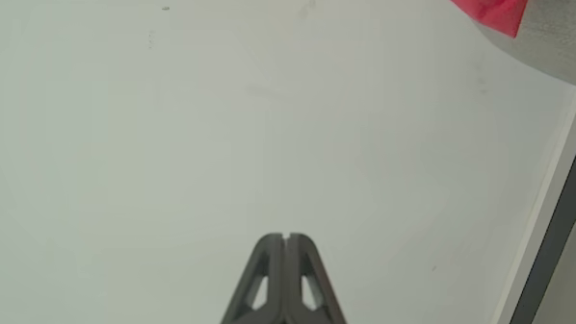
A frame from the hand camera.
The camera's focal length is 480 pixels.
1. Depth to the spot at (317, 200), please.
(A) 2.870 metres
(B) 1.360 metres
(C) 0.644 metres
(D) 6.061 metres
(C)
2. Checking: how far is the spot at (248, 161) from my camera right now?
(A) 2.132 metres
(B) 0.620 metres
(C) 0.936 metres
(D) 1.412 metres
(B)
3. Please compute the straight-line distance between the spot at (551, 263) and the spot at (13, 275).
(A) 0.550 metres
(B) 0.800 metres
(B)
